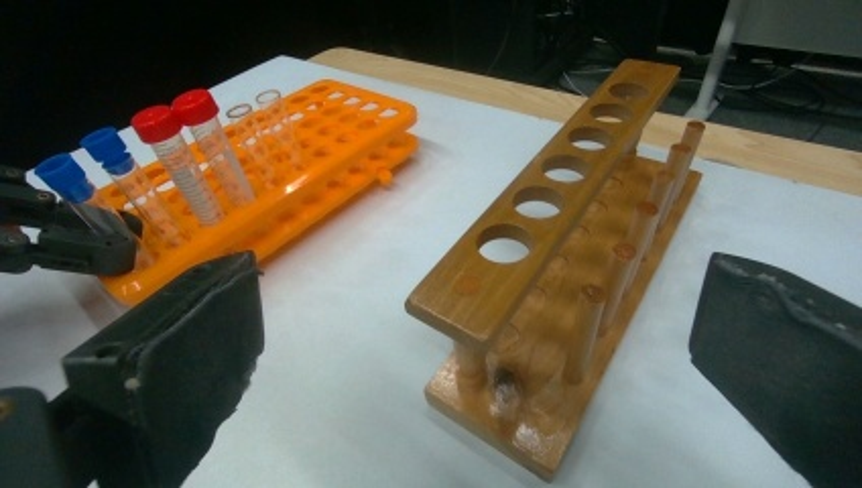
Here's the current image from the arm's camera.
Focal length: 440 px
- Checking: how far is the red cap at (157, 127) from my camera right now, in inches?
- Along the camera's viewing axis, the red cap at (157, 127) is 8.6 inches out.
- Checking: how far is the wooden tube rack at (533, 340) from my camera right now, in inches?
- Along the camera's viewing axis, the wooden tube rack at (533, 340) is 8.8 inches out.
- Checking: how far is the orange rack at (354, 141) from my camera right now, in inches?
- Along the camera's viewing axis, the orange rack at (354, 141) is 12.8 inches out.
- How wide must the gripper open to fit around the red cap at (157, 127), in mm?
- The red cap at (157, 127) is roughly 19 millimeters across.
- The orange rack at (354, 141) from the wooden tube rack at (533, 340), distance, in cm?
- The vector from the orange rack at (354, 141) to the wooden tube rack at (533, 340) has a length of 19.3 centimeters.
